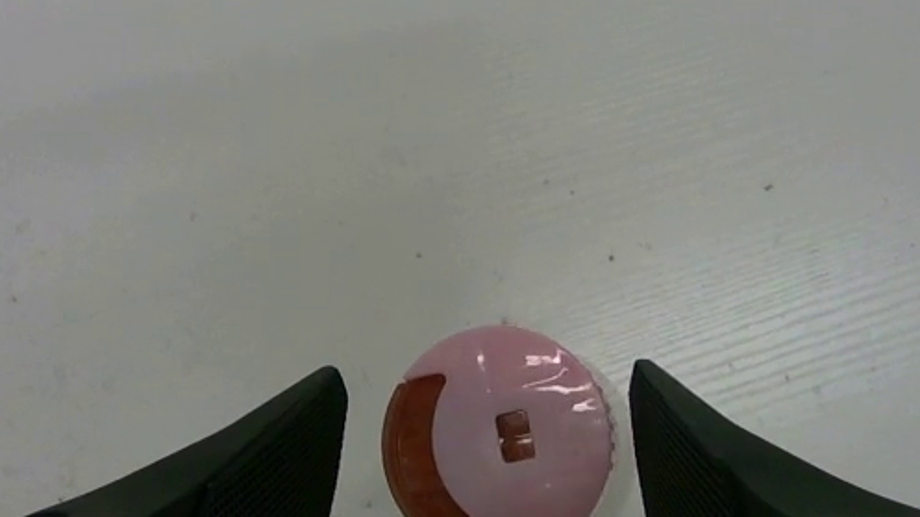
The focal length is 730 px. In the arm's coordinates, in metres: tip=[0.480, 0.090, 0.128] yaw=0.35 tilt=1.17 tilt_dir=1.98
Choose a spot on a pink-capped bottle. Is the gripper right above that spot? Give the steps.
Pink-capped bottle: at (506, 443)
Spot straight below the gripper: (486, 380)
Offset right in the image ≈ 0.005 m
Offset up in the image ≈ -0.013 m
Image right, in the arm's axes = (cos(yaw), sin(yaw)) = (cos(0.35), sin(0.35)) = (0.939, 0.343)
Image up, in the arm's axes = (-sin(yaw), cos(yaw)) = (-0.343, 0.939)
Move = offset right × image right + offset up × image up = 0.005 × (0.939, 0.343) + (-0.013) × (-0.343, 0.939) = (0.009, -0.010) m
Goal = tip + move = (0.480, 0.090) + (0.009, -0.010) = (0.489, 0.080) m
Distance to move = √(0.009² + (-0.010)²) = 0.013 m
Lined up (within 0.02 m)? 0.013 < 0.02, so yes
